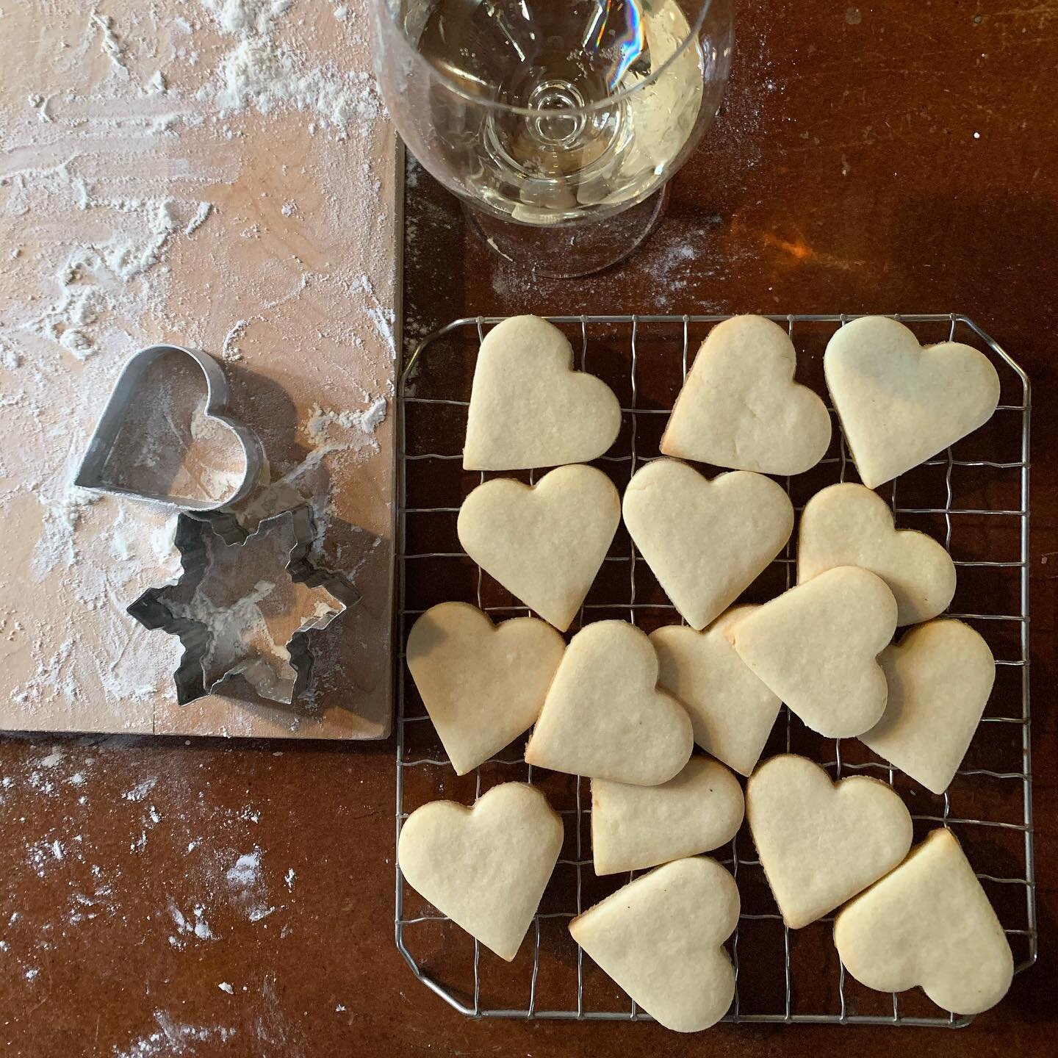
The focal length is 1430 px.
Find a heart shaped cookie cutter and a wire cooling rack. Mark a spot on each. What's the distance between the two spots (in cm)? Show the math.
Heart shaped cookie cutter: pixel (211, 411), depth ≈ 52.0 cm
Wire cooling rack: pixel (629, 588), depth ≈ 54.2 cm
Gap across the image ≈ 16.6 cm
Depth gap = 54.2 − 52.0 = 2.2 cm
Distance = √(gap across the image² + depth gap²) = √(16.6² + 2.2²) = 16.7 cm
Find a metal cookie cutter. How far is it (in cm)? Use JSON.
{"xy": [202, 637], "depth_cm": 52.9}
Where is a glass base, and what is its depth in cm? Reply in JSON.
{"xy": [570, 239], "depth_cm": 53.9}
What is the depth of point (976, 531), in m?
0.537
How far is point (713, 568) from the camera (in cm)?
52.2
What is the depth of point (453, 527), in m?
0.542
